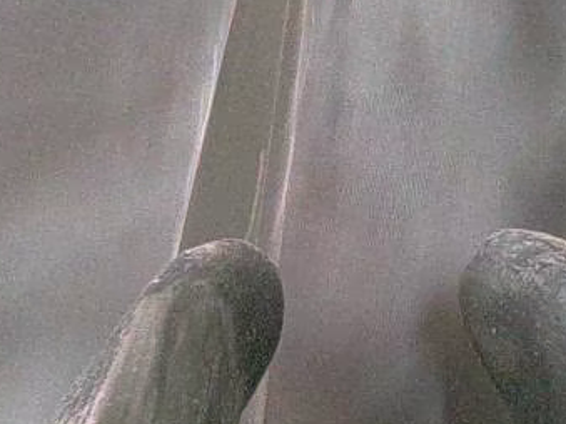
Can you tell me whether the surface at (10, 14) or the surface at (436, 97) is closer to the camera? the surface at (436, 97)
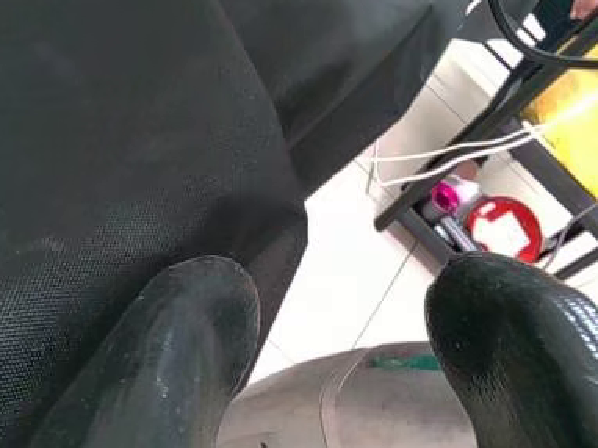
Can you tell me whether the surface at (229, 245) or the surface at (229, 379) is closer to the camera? the surface at (229, 379)
